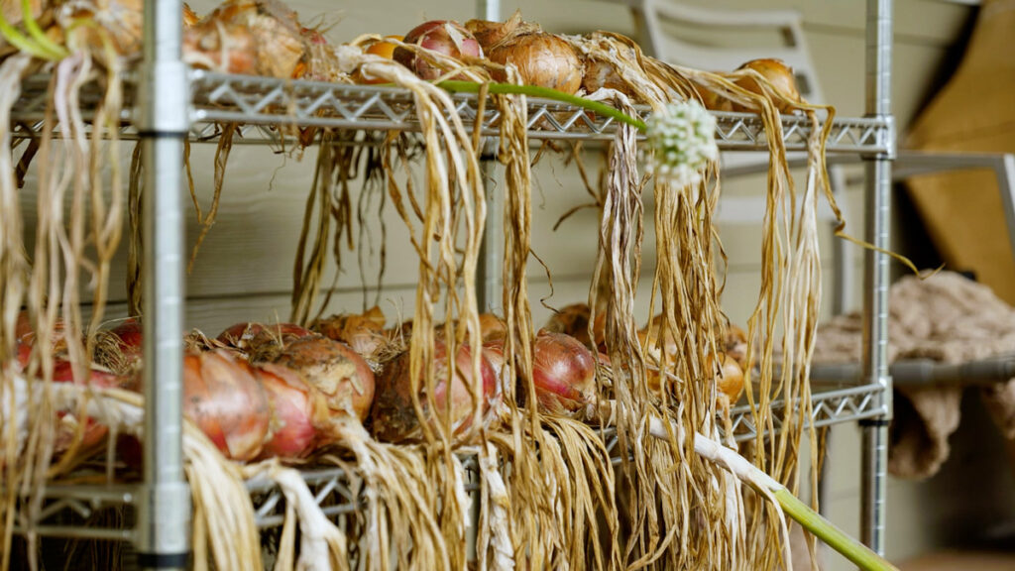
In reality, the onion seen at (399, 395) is 0.10 meters wide.
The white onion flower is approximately 0.06 meters in width.
